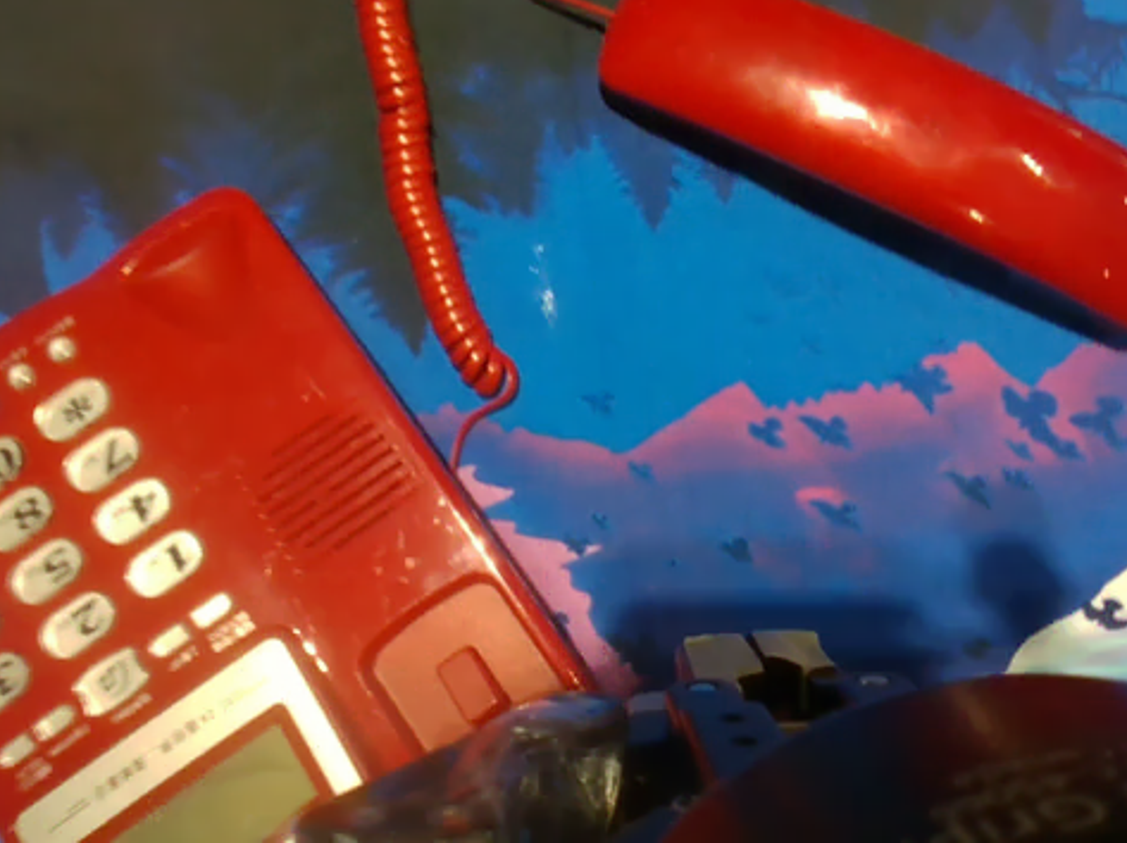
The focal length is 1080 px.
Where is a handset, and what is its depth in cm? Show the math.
Position in the image: (735, 58)
Edge pixels: (878, 206), (945, 58)
Span in the image = √((945 − 878)² + (206 − 58)²) = 162 px
Real span ≈ 4.5 cm
Distance = focal length × real span / span in the image = 1080 × 4.5 / 162 = 30.0 cm
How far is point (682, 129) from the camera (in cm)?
34.7
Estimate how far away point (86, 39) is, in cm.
34.5
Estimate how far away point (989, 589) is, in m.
0.349
